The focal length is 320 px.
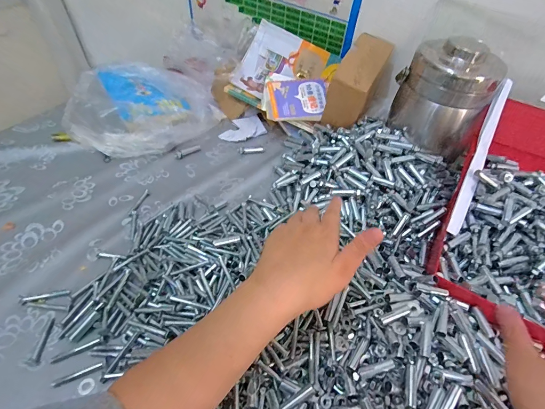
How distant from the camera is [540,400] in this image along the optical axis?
0.650ft

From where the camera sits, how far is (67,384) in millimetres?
355

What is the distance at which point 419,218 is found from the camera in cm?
50.3

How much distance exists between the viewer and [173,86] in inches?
29.42

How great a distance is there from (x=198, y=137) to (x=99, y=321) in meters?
0.392

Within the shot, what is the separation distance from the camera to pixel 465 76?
1.650ft

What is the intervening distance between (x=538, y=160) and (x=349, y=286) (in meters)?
0.534

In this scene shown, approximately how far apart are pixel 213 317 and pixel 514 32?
0.729 meters

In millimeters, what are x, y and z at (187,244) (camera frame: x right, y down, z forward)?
(-121, 58, 464)

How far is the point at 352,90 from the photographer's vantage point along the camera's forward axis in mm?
600

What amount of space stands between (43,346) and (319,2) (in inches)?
31.40

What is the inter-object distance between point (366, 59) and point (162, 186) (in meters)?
0.461

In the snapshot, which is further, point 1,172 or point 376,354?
point 1,172

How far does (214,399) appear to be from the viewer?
0.885ft

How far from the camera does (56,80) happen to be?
1.329 metres

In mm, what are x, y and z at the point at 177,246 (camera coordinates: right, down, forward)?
(-136, 62, 469)

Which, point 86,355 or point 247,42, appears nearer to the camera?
point 86,355

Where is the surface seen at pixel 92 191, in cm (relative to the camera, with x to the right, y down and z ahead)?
(-30.5, -2.1, 56.2)

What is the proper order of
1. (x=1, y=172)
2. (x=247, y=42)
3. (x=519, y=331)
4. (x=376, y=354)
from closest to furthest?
(x=519, y=331), (x=376, y=354), (x=1, y=172), (x=247, y=42)

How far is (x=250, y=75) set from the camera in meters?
0.738

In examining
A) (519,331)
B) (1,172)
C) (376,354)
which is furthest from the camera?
(1,172)

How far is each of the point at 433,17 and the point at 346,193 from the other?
1.356 feet
